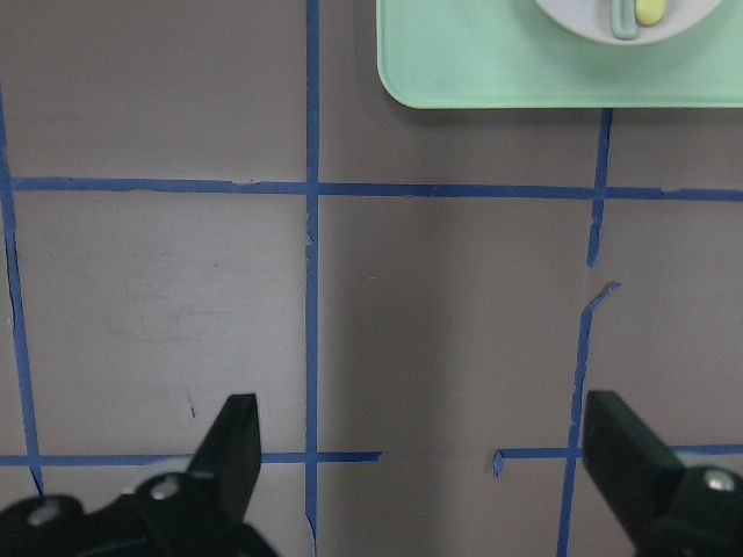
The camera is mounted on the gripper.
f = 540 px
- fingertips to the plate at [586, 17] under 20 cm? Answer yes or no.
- No
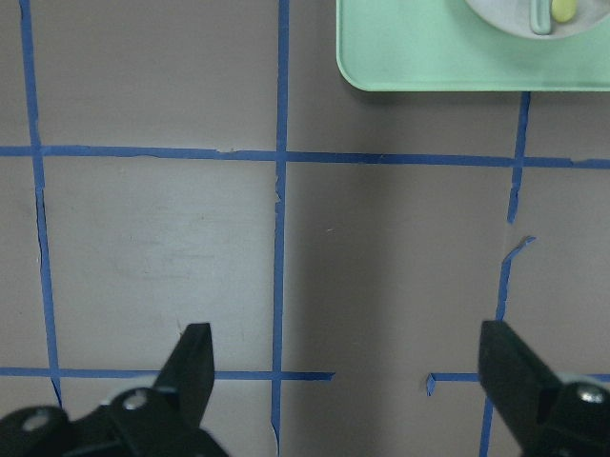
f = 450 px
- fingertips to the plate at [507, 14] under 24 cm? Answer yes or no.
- No
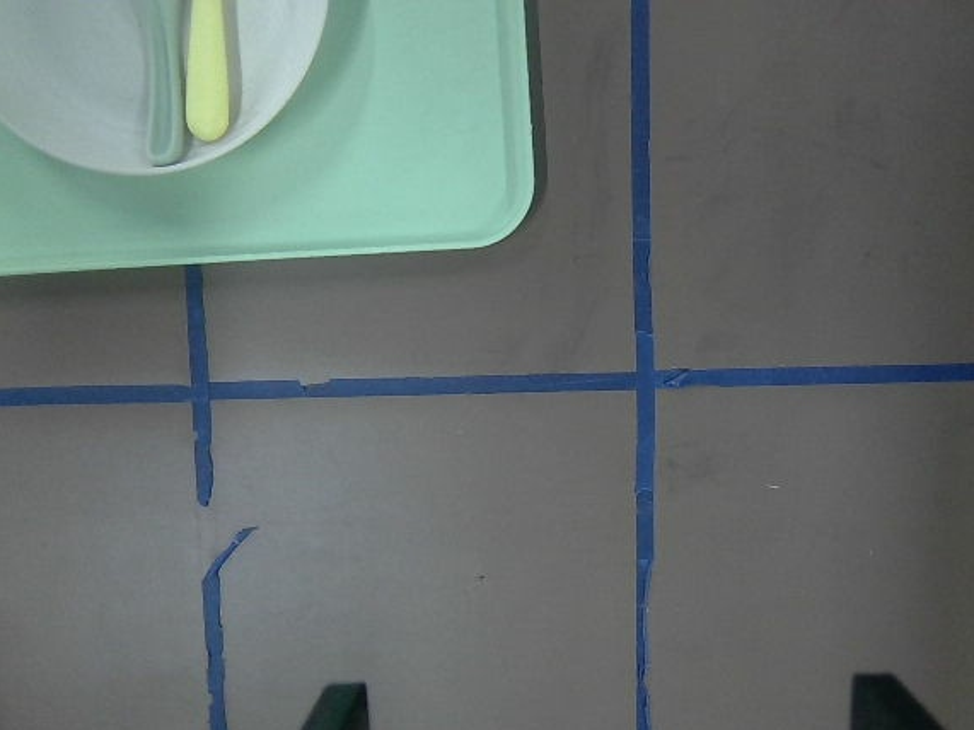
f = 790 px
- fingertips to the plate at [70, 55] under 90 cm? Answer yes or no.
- Yes
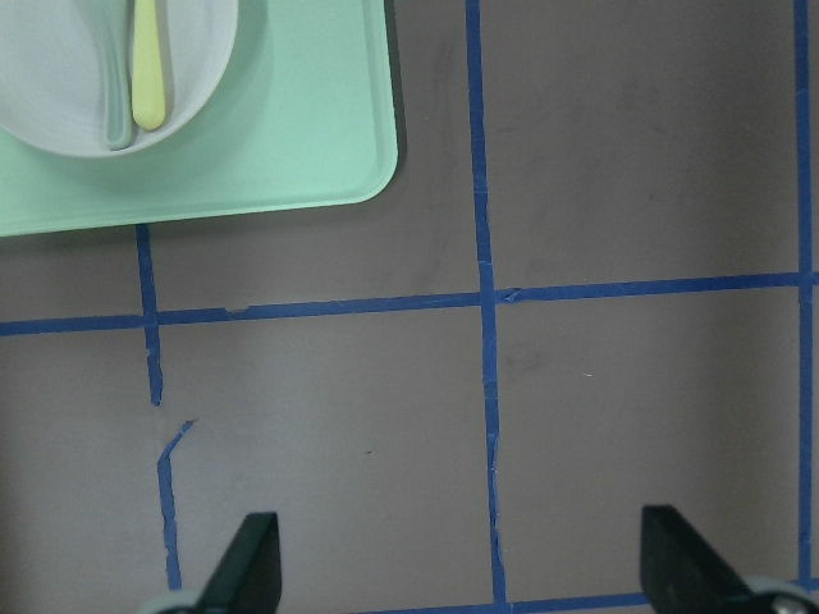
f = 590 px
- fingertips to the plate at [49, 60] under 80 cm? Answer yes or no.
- Yes
